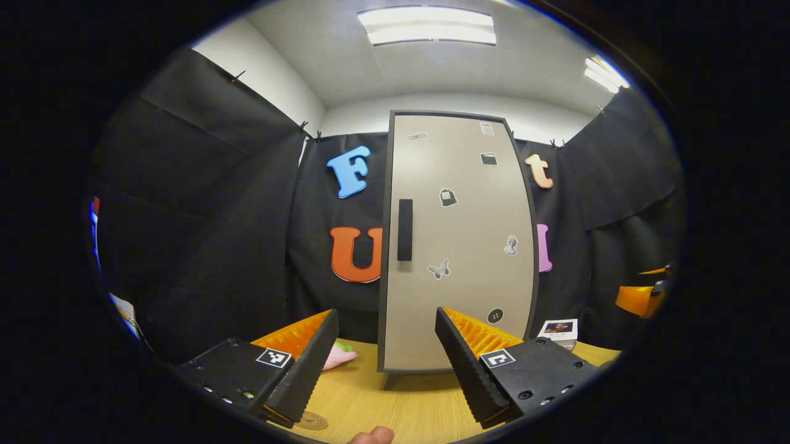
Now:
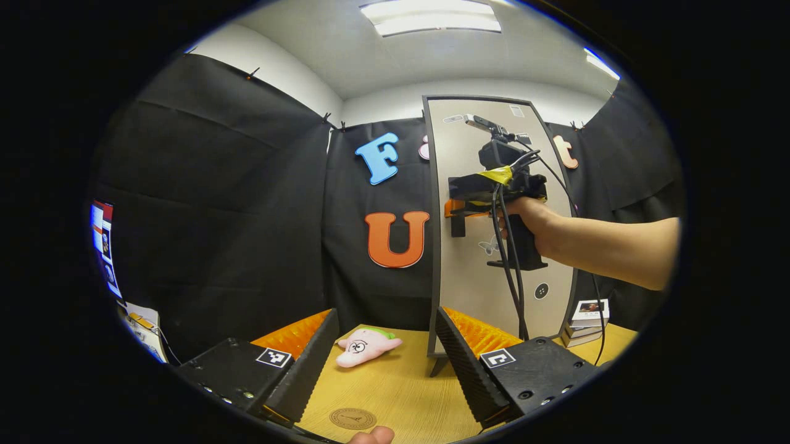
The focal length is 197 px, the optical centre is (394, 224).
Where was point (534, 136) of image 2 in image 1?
[501, 155]
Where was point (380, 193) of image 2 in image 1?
[347, 207]
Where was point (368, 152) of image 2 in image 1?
[339, 164]
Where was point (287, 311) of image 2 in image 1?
[251, 318]
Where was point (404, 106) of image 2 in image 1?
[381, 119]
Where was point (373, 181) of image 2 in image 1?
[341, 194]
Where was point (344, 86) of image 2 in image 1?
[329, 94]
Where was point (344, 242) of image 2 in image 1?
[308, 253]
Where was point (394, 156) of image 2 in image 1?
[364, 171]
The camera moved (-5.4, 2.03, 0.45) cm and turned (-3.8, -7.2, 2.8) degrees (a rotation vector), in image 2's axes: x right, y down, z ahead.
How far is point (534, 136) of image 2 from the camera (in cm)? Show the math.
In image 1: (501, 155)
Lens distortion: too large to triangulate
Depth ≈ 38.0 cm
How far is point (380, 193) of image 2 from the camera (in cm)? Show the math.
In image 1: (347, 207)
Lens distortion: small
Corrected for the turn = (347, 207) rotated by (3.8, 7.2, -2.8) degrees = (371, 196)
Shift in x = 371 − 380 = -9 px, too small to triangulate
Depth ≈ 96.7 cm
